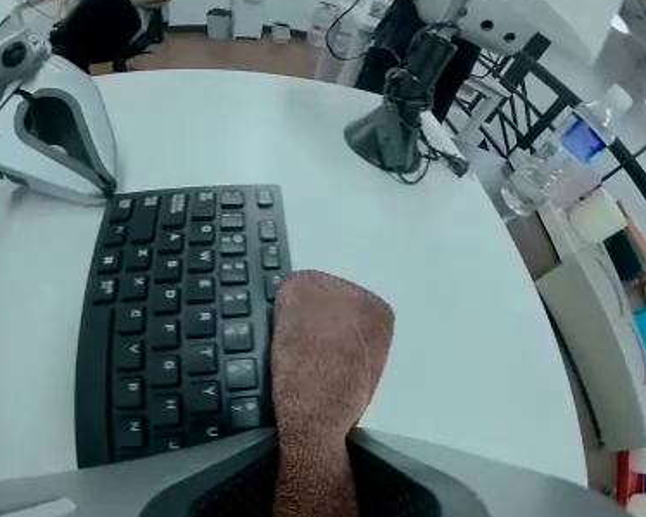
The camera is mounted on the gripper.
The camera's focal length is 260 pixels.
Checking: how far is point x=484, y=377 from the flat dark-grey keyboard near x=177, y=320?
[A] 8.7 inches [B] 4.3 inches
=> A
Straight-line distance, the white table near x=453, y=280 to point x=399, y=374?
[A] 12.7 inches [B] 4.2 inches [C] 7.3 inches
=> B
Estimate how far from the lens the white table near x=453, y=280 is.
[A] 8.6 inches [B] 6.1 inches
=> A
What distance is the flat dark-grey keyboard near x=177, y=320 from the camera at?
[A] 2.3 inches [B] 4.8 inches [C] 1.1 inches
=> B
